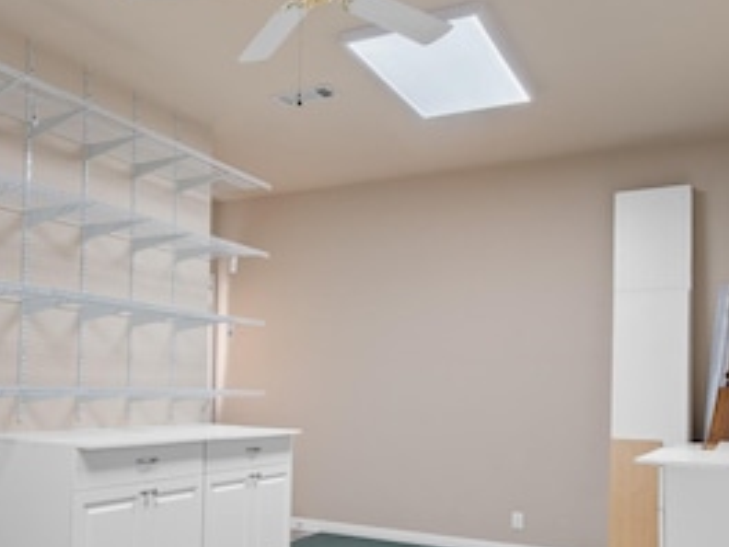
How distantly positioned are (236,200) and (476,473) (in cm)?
293

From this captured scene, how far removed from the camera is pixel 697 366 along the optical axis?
17.6ft

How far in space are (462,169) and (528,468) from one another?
2.11 metres

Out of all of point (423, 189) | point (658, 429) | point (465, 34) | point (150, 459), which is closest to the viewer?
point (150, 459)

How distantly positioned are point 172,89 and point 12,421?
201cm

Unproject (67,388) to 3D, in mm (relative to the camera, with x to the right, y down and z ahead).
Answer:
(-1359, 516, 3540)

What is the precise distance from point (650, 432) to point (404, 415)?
1.60m

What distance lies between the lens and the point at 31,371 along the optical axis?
3.56 metres

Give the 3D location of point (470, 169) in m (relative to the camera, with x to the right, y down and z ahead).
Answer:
(0.68, -0.68, 6.18)

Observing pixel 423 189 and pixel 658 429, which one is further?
pixel 423 189

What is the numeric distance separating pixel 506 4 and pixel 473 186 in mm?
2486

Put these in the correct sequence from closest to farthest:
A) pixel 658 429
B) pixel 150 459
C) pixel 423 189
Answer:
pixel 150 459, pixel 658 429, pixel 423 189

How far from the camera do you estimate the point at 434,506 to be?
5837mm

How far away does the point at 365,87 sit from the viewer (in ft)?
14.8

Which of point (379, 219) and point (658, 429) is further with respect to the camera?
point (379, 219)

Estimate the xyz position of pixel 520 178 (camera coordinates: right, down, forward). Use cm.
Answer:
(98, -60, 604)

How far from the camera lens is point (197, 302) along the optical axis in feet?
15.8

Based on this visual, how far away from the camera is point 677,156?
569 centimetres

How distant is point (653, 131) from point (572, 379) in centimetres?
155

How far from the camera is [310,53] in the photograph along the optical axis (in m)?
4.05

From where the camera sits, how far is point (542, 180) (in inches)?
235

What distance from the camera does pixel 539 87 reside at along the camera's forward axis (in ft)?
15.2

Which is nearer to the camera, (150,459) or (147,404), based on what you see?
(150,459)
